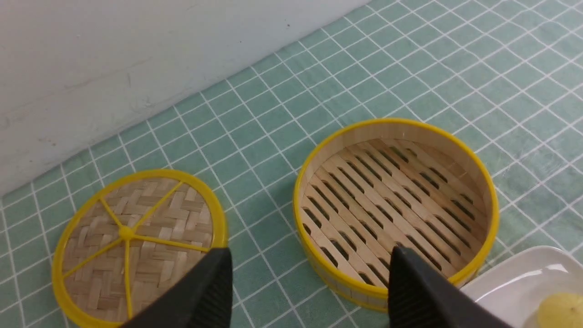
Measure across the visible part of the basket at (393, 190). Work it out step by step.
Actual size ≈ 21.7 cm
Edge pixels: (301, 241), (490, 177)
Apparent size = √((490 − 301)² + (241 − 177)²) = 200 px
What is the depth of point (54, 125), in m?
0.600
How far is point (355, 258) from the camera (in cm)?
46.7
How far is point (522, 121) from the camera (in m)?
0.572
